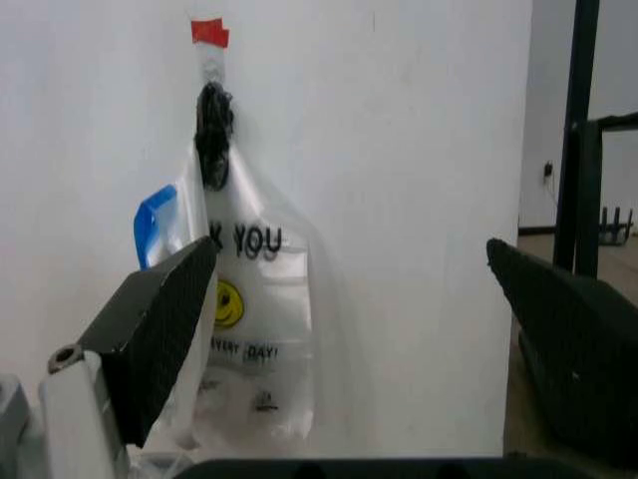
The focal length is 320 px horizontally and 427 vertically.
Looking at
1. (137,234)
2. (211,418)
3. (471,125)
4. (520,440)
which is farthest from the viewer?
(520,440)

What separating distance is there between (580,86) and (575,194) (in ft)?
0.68

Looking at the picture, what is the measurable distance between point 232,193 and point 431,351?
15.86 inches

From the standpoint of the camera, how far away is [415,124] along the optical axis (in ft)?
1.73

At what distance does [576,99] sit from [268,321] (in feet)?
2.95

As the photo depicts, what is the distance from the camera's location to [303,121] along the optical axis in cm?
52.6

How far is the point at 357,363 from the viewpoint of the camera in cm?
58.3

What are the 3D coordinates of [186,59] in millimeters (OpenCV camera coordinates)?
(-207, -220, 516)

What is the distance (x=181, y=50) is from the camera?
20.24 inches

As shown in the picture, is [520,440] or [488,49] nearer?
[488,49]

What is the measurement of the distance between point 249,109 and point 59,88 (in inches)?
12.38

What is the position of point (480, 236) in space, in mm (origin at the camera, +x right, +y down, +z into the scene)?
(282, -8, 550)

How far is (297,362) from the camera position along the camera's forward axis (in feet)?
1.69

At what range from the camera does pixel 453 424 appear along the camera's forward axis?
1.962ft

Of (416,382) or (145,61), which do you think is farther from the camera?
(416,382)

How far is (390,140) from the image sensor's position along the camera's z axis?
0.53 meters

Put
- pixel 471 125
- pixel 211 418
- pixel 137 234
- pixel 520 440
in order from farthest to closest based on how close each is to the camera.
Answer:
pixel 520 440 → pixel 211 418 → pixel 471 125 → pixel 137 234

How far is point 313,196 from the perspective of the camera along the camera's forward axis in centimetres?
54.3

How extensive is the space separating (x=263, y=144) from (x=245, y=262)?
0.487 ft

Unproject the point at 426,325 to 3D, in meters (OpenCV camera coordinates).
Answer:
(0.195, 0.111, 0.572)

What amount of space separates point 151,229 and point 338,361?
1.146ft

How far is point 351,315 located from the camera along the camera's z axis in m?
0.57

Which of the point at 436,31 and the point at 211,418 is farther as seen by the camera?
the point at 211,418
